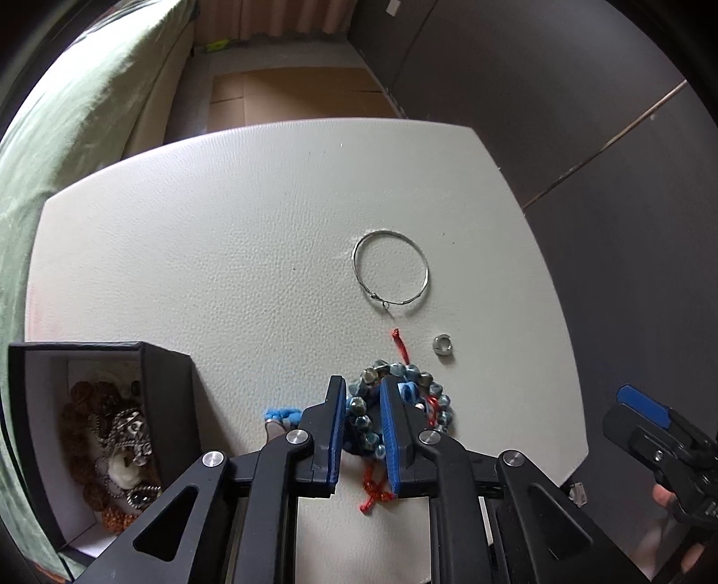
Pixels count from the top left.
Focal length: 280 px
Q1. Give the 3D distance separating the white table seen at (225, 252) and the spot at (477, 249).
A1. Straight line: 6.8in.

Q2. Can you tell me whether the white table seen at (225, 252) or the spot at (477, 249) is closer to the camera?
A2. the white table seen at (225, 252)

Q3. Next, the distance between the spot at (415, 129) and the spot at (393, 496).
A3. Best guess: 11.2in.

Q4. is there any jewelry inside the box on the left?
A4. yes, there is

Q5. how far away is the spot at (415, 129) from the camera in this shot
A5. Roughly 8.2in from the viewpoint.

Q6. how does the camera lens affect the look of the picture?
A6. it's a wide fisheye-style view, with curved edges and dark corners.

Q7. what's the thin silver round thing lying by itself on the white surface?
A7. a bangle

